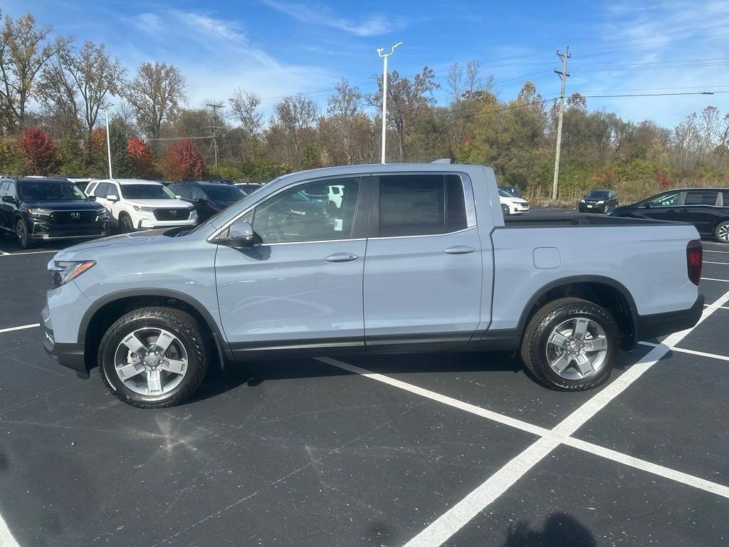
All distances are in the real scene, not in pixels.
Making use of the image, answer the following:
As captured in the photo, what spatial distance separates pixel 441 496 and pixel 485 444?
0.72m

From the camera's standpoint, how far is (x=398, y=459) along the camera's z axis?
3510mm

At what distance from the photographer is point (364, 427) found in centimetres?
396

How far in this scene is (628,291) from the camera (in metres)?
4.46

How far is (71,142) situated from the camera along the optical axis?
41750mm

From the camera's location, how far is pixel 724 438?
3785 millimetres

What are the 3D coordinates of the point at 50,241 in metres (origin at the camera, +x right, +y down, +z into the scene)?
(-7.40, -0.76, 12.76)

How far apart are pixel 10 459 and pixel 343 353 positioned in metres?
2.36

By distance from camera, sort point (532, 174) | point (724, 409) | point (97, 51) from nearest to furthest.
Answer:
point (724, 409), point (532, 174), point (97, 51)

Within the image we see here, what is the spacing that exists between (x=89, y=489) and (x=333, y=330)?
6.27 feet

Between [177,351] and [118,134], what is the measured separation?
46.0 metres

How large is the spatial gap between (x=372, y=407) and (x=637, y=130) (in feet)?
185

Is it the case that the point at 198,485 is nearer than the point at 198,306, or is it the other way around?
the point at 198,485

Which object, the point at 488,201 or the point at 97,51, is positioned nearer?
the point at 488,201

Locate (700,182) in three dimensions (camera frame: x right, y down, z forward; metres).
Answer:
(25.09, -6.77, 40.41)

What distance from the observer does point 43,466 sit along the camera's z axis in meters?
3.46

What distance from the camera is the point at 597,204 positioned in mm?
29406

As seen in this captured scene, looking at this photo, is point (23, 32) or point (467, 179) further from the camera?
point (23, 32)

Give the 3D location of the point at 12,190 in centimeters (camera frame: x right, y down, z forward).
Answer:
(-886, -209, 1363)

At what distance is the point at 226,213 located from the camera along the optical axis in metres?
4.22

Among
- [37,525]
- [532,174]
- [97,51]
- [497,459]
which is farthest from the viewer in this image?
[97,51]

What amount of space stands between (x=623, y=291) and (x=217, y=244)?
10.8 feet

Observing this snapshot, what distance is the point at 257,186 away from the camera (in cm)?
2053
